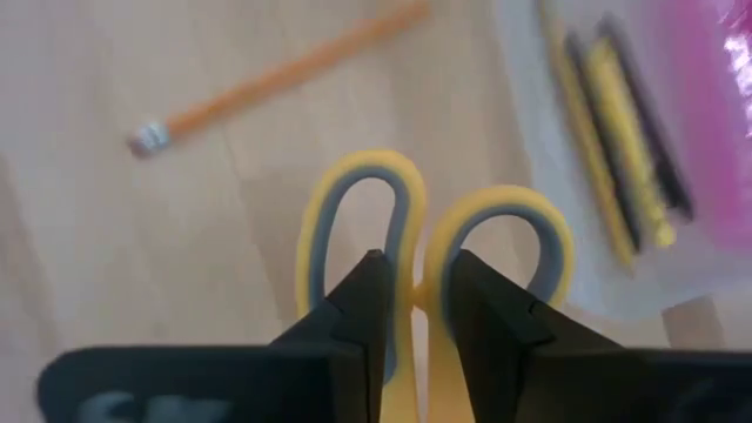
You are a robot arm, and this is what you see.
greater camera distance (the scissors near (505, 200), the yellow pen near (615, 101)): The yellow pen.
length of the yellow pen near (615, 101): 0.141 m.
